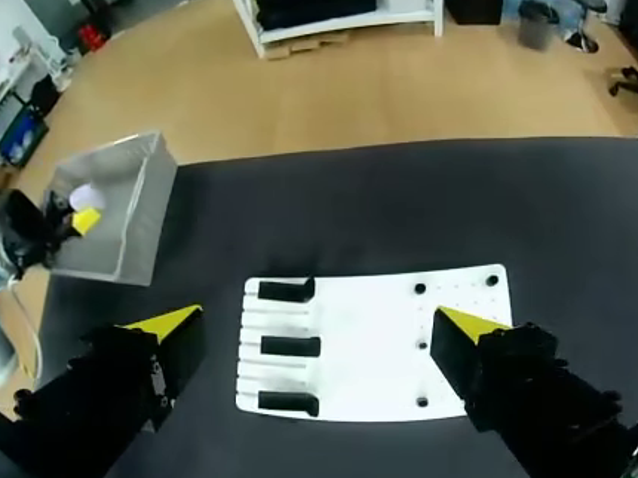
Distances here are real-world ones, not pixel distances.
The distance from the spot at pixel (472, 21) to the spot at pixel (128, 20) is 3.929 m.
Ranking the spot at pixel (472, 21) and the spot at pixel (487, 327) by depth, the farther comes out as the spot at pixel (472, 21).
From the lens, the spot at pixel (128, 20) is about 2.718 m away.
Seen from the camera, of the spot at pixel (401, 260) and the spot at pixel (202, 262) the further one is the spot at pixel (202, 262).
